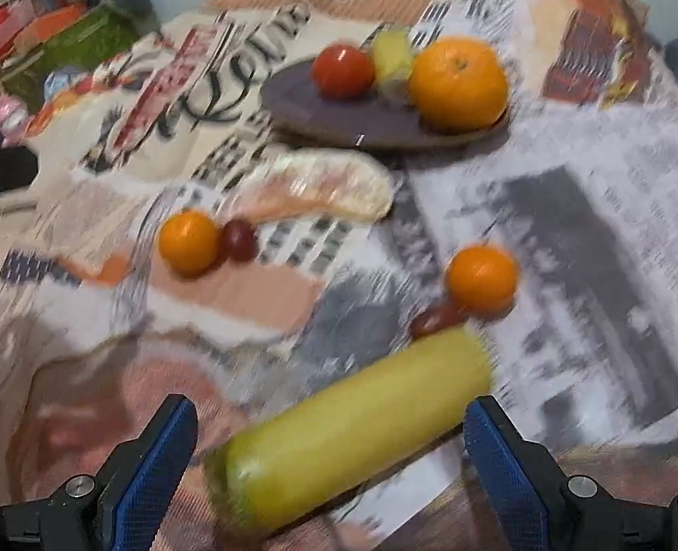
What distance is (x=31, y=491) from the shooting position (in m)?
0.130

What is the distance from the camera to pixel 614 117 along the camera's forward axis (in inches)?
10.57

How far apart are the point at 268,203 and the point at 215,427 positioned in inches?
5.28

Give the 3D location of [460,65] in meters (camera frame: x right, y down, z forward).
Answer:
(0.076, -0.132, 0.228)

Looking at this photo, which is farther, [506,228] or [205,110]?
[205,110]

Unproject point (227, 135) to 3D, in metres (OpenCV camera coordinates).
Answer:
(-0.087, -0.111, 0.307)

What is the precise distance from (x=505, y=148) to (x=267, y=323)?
7.71 inches

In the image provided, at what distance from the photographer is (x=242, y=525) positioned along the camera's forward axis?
11.2 cm

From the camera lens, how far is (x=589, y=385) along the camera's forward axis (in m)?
0.158

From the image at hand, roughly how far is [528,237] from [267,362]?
154 mm

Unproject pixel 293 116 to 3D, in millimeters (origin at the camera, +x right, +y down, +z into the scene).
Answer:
(-33, -117, 289)

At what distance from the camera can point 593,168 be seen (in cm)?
23.7

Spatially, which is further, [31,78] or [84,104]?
[31,78]

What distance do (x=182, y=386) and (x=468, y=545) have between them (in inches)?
5.35

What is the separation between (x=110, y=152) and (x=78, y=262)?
0.150m

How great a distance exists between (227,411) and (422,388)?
81 millimetres

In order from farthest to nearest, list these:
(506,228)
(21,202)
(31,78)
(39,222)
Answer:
(31,78) → (21,202) → (39,222) → (506,228)

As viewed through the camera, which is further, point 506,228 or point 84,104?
point 84,104

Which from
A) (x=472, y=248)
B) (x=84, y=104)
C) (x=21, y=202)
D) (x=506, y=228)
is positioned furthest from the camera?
(x=84, y=104)

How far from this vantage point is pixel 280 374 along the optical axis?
6.89 inches

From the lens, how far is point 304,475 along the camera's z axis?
120mm

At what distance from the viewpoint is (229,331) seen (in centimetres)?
19.1

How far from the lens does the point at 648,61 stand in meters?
0.334
